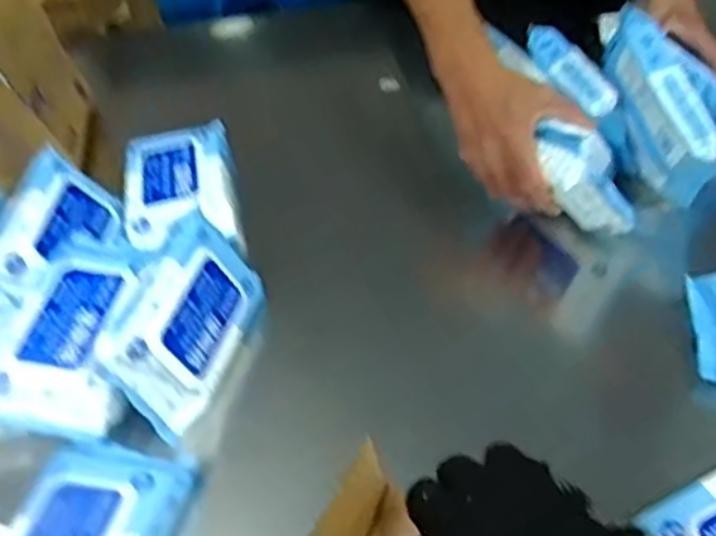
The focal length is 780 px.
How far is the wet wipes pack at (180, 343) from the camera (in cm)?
67.9
